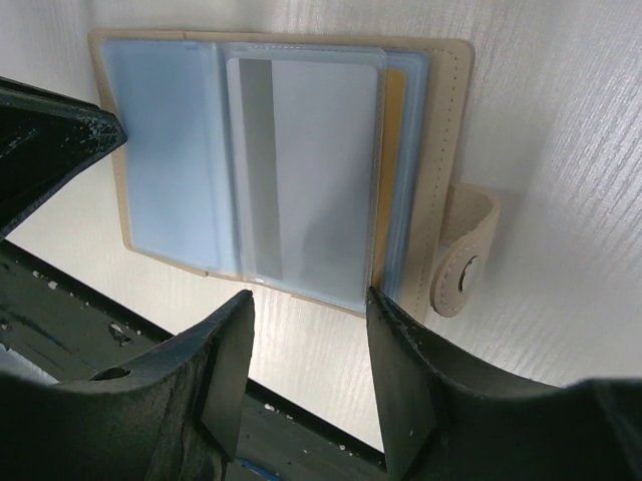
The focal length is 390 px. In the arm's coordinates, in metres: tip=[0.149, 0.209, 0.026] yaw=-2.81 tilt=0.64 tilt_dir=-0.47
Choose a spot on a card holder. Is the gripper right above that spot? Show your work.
Card holder: at (248, 180)
Going straight down, the gripper lands at: (328, 279)
Error right in the image ≈ -0.036 m
Error up in the image ≈ 0.037 m
Image right, in the arm's axes = (cos(yaw), sin(yaw)) = (cos(-2.81), sin(-2.81)) = (-0.946, -0.326)
Image up, in the arm's axes = (-sin(yaw), cos(yaw)) = (0.326, -0.946)
Move = error right · image right + error up · image up = -0.036 · (-0.946, -0.326) + 0.037 · (0.326, -0.946) = (0.046, -0.023) m
Target = tip + move = (0.149, 0.209) + (0.046, -0.023) = (0.195, 0.186) m
Distance to move = √(0.046² + (-0.023)²) = 0.051 m
Lined up (within 0.02 m)? 0.051 ≥ 0.02, so no
